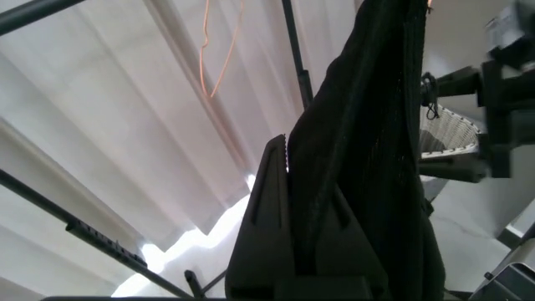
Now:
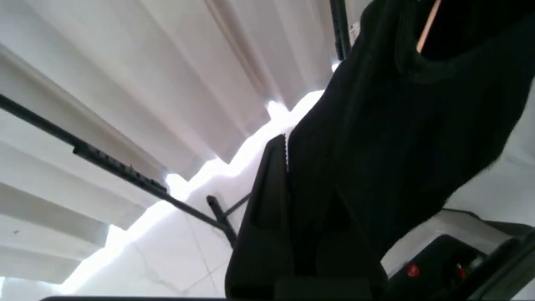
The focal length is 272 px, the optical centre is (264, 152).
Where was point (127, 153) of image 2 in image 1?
[107, 225]
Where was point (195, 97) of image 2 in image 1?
[180, 171]
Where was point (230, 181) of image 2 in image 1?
[208, 253]
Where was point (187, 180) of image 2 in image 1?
[164, 250]
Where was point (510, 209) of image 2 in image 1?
[471, 276]
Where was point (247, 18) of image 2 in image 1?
[231, 105]
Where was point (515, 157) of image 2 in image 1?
[467, 226]
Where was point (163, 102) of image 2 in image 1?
[149, 176]
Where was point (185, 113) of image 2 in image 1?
[170, 186]
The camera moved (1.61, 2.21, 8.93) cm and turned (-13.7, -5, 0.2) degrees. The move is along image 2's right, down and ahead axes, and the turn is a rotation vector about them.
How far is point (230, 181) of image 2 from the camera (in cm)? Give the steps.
Match in image 1: (208, 253)
Lens distortion: small
Corrected for the turn = (208, 253) rotated by (13.7, 5, -0.2) degrees = (235, 183)
Parallax in x = 235 - 230 = 5 px, too small to triangulate
Depth ≈ 127.8 cm
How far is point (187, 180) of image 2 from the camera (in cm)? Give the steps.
Match in image 1: (164, 250)
Lens distortion: small
Corrected for the turn = (164, 250) rotated by (13.7, 5, -0.2) degrees = (195, 180)
Parallax in x = 195 - 187 = 8 px, too small to triangulate
Depth ≈ 132.1 cm
